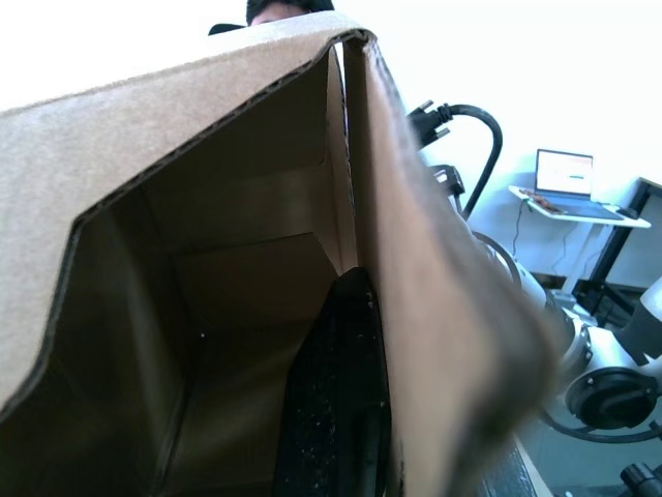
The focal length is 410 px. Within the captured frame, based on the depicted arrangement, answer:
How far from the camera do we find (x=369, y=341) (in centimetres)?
6.6

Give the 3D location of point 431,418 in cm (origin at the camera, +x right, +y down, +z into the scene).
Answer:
(1.2, 2.1, 5.0)

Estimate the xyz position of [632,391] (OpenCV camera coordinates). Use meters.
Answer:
(0.247, 0.119, 0.329)

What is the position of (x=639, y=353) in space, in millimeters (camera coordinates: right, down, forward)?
(255, 88, 331)

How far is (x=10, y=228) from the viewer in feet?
0.17

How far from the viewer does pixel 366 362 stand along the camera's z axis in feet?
0.21

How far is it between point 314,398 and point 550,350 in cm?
3.5

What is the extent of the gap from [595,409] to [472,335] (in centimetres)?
38.9

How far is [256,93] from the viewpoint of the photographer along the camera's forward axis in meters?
0.05

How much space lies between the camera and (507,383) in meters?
0.04

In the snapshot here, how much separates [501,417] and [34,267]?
0.184 ft

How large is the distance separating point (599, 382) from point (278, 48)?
389 mm

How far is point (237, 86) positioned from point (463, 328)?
0.04m

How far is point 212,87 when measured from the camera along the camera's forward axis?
0.174ft

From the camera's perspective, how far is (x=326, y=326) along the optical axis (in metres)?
0.07

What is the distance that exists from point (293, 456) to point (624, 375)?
0.38 meters

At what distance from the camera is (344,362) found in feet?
0.21

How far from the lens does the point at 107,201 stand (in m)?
0.05
